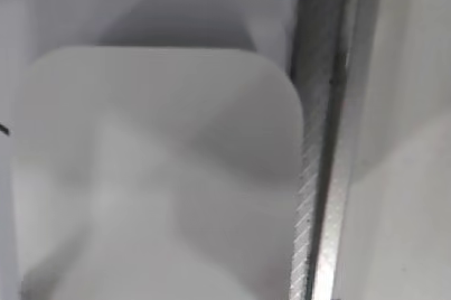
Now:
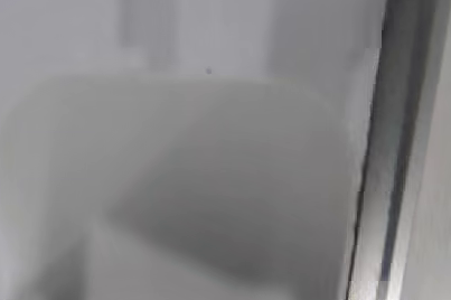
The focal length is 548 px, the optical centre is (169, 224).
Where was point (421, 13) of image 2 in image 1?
out of view
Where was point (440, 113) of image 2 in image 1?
out of view
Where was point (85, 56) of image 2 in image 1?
out of view
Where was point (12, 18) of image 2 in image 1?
out of view
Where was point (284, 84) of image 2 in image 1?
out of view
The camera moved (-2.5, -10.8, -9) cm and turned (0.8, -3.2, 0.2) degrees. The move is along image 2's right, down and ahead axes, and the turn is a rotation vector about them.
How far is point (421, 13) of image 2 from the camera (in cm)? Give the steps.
In image 1: out of view, so can't triangulate
Estimated depth ≈ 17.1 cm
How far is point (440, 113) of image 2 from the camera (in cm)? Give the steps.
In image 1: out of view, so can't triangulate
Estimated depth ≈ 18.3 cm
